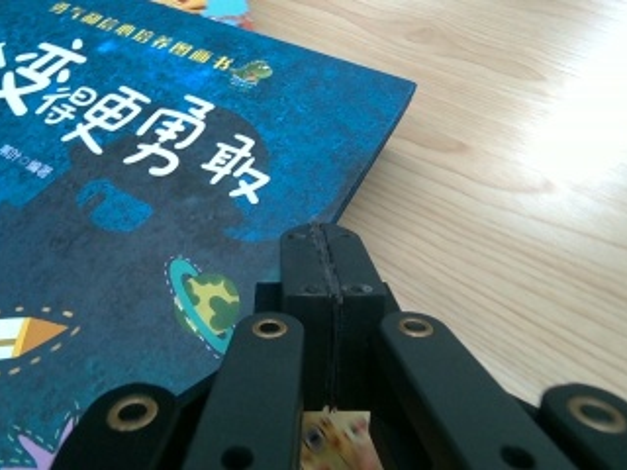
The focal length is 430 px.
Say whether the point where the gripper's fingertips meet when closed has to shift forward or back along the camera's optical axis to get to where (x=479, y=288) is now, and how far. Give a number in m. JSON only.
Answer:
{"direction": "forward", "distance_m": 0.021}

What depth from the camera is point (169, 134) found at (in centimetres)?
12.8

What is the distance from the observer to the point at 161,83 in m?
0.14

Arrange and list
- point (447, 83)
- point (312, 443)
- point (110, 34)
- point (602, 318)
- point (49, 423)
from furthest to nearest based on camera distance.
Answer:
point (447, 83) → point (110, 34) → point (602, 318) → point (312, 443) → point (49, 423)

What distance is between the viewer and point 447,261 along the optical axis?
13.9 cm

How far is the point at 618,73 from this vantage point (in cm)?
18.8

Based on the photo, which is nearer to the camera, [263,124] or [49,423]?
[49,423]

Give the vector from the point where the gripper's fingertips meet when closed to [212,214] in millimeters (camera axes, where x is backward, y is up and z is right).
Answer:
(-1, 12, -28)

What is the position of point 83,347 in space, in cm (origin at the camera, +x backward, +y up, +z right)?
(-9.2, -2.6, -5.2)

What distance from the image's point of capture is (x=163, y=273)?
10.4 centimetres

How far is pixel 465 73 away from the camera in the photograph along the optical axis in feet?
0.61

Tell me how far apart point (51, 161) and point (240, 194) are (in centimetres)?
6.3

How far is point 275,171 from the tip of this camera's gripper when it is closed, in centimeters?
2.6

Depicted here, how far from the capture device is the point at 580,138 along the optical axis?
0.550ft

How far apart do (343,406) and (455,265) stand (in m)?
0.07

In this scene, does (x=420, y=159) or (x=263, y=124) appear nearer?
(x=263, y=124)

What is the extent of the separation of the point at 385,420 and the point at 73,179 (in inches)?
4.11

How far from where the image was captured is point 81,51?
0.15 m

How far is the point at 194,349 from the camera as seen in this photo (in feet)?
0.26

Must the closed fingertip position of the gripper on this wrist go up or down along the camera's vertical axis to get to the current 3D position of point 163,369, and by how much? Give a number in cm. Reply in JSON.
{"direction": "down", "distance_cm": 1.8}

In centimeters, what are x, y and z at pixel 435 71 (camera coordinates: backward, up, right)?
(-18.8, 7.1, 5.2)

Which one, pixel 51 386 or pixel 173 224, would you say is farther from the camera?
pixel 173 224

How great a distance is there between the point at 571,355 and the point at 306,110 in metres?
0.10

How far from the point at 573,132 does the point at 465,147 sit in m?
0.04

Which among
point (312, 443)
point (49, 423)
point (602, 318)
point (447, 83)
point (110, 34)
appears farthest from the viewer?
point (447, 83)

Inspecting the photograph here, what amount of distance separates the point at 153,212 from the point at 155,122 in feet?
0.12

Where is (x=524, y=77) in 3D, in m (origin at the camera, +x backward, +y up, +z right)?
(-0.186, 0.067, 0.089)
